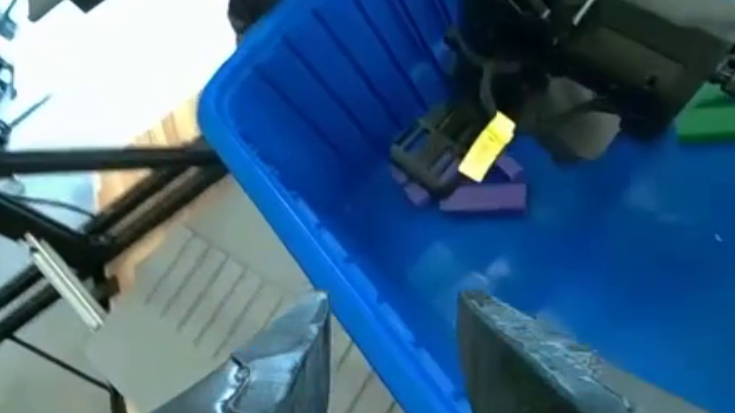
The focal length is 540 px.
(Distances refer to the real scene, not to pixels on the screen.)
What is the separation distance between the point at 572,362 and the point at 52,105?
8.954ft

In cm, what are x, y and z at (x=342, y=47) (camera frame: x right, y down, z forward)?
(-2.2, -13.5, 46.1)

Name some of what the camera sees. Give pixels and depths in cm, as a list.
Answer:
- green block (729, 115): 43.1 cm

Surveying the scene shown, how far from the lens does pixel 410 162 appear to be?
36.0 centimetres

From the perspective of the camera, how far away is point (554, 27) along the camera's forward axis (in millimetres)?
249

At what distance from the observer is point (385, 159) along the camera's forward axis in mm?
562

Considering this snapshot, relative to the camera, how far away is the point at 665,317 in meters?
0.395

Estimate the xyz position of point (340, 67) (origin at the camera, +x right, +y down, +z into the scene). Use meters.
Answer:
(-0.024, -0.121, 0.472)

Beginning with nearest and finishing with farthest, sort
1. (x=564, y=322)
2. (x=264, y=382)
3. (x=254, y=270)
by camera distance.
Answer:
(x=264, y=382) < (x=564, y=322) < (x=254, y=270)

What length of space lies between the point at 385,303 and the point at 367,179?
10.64 inches

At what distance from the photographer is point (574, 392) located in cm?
6.4

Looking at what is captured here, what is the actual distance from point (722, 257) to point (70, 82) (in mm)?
2622

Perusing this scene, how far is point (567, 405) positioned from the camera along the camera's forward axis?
63 mm

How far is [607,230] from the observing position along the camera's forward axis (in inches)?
17.42

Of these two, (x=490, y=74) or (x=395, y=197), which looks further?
(x=395, y=197)

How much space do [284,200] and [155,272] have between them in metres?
0.366

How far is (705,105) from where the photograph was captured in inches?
17.46
